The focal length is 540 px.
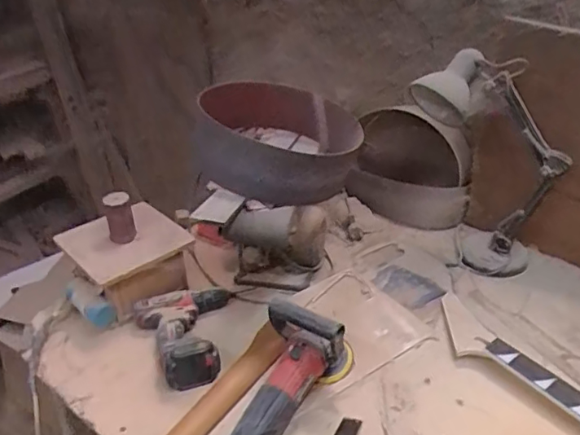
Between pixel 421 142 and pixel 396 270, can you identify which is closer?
pixel 396 270

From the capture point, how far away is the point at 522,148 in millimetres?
1051

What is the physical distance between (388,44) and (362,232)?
441mm

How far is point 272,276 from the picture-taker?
44.02 inches

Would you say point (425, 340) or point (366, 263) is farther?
point (366, 263)

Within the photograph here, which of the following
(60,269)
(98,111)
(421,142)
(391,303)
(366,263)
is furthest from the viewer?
(98,111)

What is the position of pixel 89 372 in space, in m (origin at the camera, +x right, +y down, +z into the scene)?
(-0.348, 0.269, 0.944)

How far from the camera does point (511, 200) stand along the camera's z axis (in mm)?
1139

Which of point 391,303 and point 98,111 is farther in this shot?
point 98,111

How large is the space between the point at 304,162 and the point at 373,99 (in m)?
0.549

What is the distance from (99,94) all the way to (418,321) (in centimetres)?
144.8

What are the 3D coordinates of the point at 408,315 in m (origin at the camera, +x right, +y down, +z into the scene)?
(0.231, 0.191, 1.034)

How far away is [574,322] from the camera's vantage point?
0.977 m

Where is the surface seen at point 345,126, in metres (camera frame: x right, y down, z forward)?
(0.114, -0.185, 1.087)

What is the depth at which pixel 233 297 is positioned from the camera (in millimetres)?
1084

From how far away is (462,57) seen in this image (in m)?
0.963

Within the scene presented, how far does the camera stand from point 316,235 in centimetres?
108.6

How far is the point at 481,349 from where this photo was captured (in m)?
0.908

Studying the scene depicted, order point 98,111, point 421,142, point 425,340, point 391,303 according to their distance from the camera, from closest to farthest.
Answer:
1. point 425,340
2. point 391,303
3. point 421,142
4. point 98,111

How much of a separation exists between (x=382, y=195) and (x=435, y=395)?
0.521 meters

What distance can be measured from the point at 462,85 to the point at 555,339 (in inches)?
19.49

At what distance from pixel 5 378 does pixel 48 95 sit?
3.123 ft

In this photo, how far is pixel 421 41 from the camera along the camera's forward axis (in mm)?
1232
